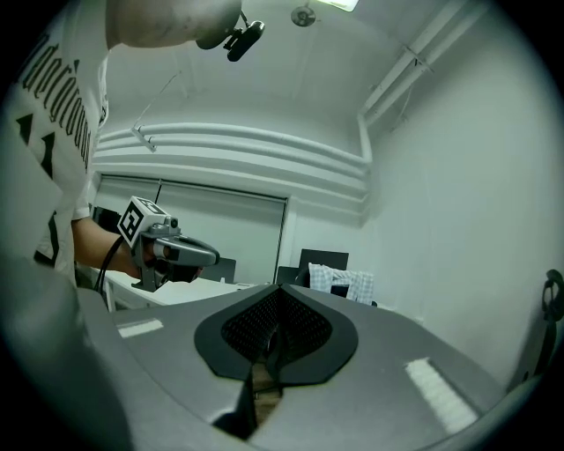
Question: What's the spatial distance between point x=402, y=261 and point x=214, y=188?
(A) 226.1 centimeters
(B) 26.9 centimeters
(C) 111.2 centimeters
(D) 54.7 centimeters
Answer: A

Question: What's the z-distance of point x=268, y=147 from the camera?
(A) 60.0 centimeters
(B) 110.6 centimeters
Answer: B

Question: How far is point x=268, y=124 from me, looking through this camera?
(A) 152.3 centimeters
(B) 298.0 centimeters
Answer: A

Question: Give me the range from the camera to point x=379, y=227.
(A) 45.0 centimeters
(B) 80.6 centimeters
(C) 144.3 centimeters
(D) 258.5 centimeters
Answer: C

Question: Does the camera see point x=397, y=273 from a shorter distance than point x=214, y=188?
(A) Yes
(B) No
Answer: A

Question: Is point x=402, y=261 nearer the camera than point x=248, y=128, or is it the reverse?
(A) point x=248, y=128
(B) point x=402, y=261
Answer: A

